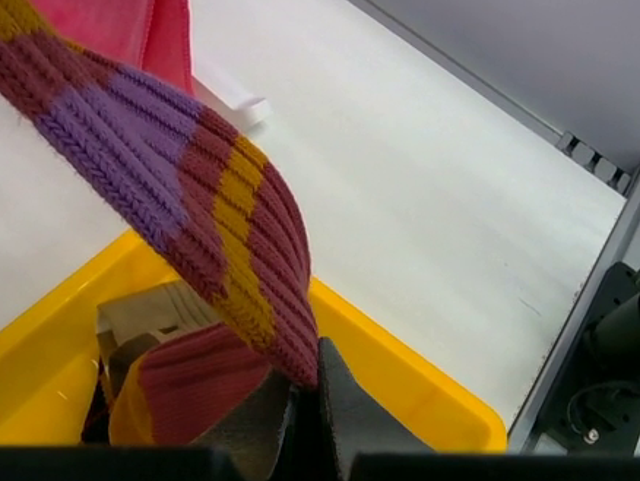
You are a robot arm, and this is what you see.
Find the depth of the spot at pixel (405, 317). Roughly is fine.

42 cm from the camera.

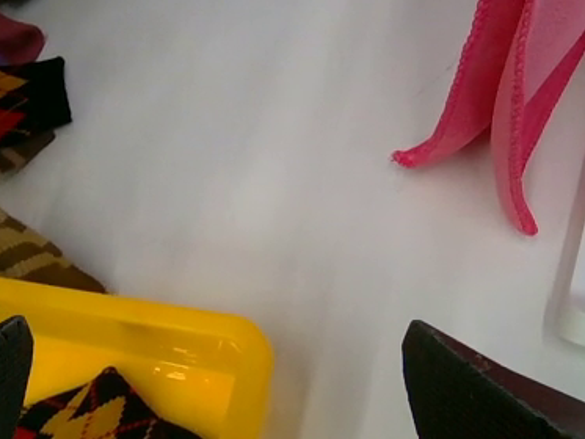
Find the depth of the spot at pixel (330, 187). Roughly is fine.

35 cm from the camera.

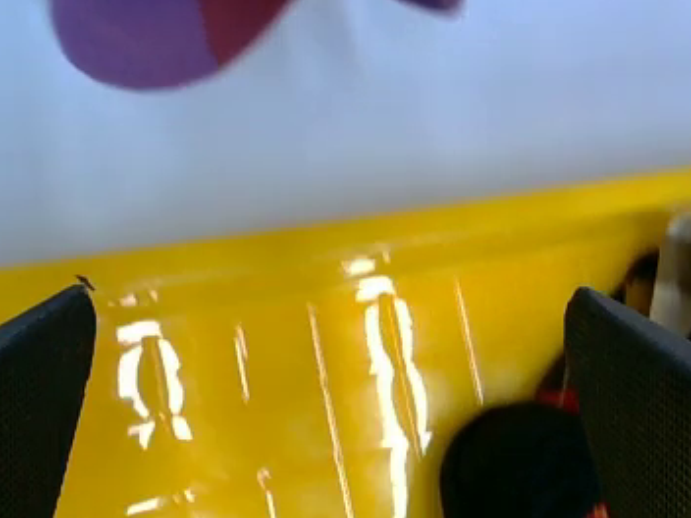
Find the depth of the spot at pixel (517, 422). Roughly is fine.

26 cm from the camera.

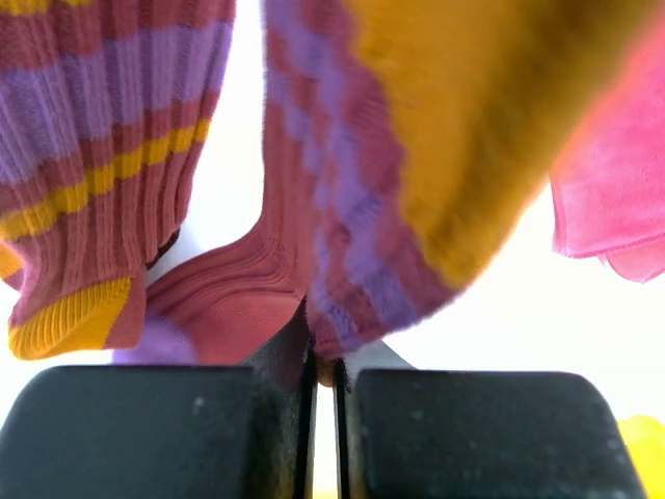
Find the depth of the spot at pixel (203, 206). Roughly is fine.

27 cm from the camera.

